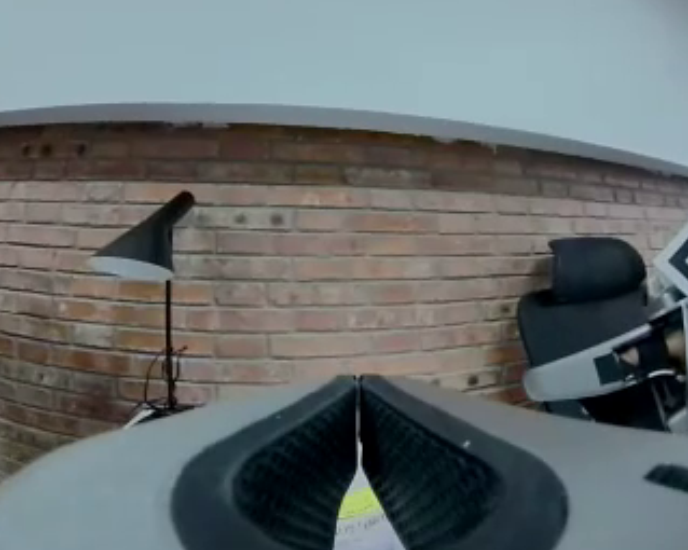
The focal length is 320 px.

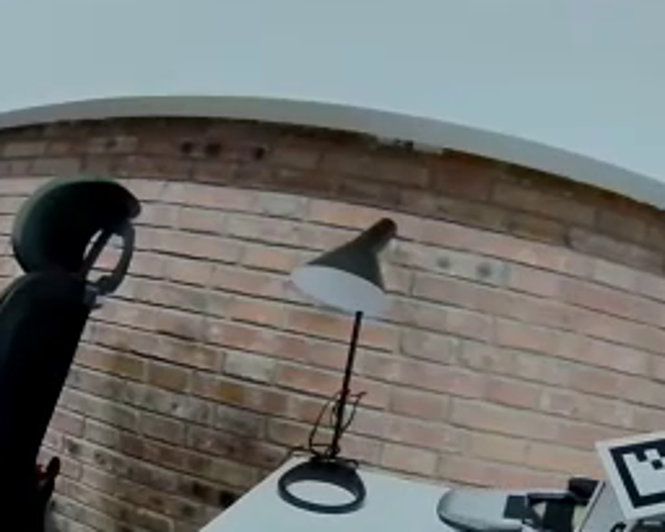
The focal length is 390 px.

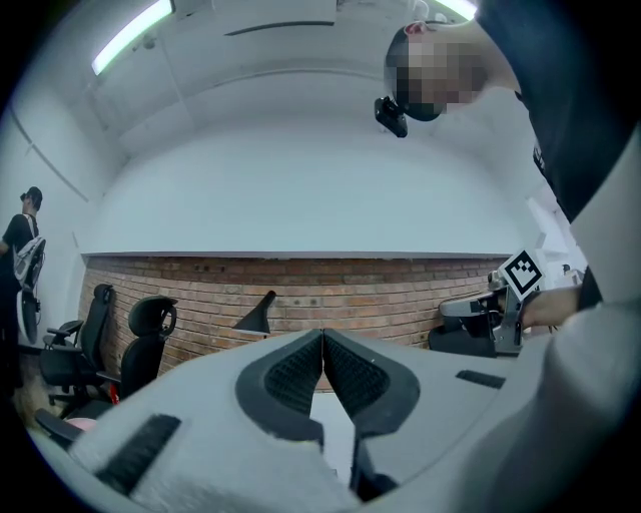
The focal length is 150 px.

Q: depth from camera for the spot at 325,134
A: 1163 millimeters
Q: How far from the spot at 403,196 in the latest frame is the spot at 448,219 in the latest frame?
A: 377 millimeters
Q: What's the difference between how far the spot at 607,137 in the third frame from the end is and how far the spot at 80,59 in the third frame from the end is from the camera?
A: 228 millimeters
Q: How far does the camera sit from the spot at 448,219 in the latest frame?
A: 871 millimeters
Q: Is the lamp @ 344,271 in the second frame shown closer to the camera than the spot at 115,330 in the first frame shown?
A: yes
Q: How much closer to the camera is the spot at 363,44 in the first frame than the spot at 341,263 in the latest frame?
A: 198 millimeters
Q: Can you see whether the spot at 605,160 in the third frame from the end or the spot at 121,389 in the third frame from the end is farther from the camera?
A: the spot at 605,160 in the third frame from the end
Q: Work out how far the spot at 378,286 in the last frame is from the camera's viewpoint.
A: 810 millimeters
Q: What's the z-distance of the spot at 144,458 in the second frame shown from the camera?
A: 822 millimeters
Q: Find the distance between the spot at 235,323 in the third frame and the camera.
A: 689 millimeters
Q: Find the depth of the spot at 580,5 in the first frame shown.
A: 795 millimeters
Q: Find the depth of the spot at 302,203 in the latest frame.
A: 825 millimeters
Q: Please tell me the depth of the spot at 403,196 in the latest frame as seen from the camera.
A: 909 millimeters
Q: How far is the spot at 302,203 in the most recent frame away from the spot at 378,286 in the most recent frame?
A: 628 millimeters
